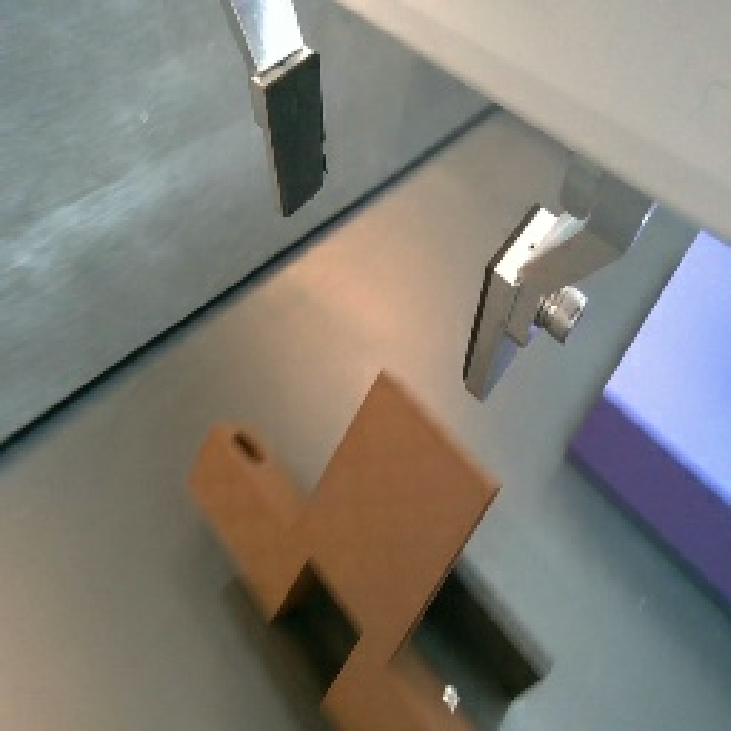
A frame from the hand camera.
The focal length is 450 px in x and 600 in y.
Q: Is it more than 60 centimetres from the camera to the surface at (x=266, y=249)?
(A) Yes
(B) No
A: B
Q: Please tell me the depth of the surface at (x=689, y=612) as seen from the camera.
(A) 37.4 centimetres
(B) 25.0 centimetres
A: B
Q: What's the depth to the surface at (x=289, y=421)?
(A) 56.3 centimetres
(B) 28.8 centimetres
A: B
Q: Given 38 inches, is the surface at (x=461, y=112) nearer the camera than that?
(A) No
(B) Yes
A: B
